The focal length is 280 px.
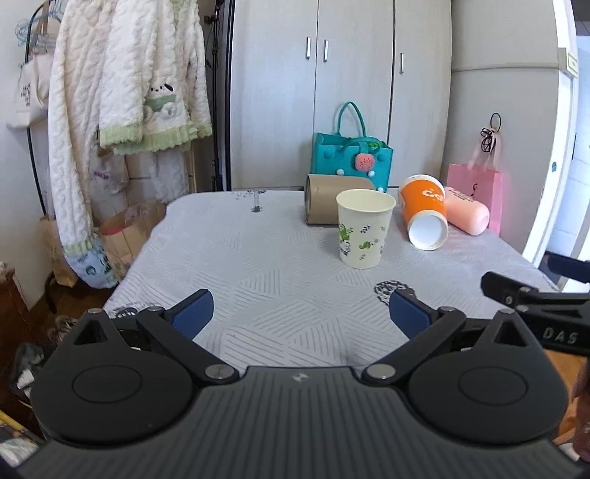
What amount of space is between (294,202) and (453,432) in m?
0.464

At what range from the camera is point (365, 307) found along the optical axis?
0.255 meters

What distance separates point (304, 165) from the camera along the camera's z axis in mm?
1109

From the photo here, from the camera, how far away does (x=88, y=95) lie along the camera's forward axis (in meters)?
0.598

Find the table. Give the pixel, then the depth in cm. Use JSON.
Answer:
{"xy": [258, 258], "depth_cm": 32.6}

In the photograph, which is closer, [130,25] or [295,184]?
[130,25]

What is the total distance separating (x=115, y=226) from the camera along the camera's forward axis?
0.929 meters

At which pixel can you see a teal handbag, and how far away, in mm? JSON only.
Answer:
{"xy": [350, 162], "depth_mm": 937}

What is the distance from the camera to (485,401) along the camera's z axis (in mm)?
40

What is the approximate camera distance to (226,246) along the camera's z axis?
0.345 metres

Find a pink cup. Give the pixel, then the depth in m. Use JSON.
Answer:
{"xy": [467, 216], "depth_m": 0.403}

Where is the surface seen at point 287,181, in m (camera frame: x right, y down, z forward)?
(-0.041, -0.191, 1.125)

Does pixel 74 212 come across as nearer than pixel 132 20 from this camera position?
No

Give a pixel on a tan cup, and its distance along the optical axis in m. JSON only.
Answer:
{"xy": [325, 199], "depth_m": 0.381}

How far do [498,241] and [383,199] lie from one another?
0.911ft

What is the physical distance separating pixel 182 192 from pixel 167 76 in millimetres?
531

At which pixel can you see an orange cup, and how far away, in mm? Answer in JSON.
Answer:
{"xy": [424, 216], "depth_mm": 343}

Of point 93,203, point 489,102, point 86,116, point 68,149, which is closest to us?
point 68,149

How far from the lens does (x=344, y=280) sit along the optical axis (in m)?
0.296

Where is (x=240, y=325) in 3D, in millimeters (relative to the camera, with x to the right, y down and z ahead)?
(-49, 85, 224)

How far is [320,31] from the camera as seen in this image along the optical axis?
878mm

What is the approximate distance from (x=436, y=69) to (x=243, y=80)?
2.851ft

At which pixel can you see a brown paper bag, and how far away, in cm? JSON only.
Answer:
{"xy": [125, 232], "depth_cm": 84.1}
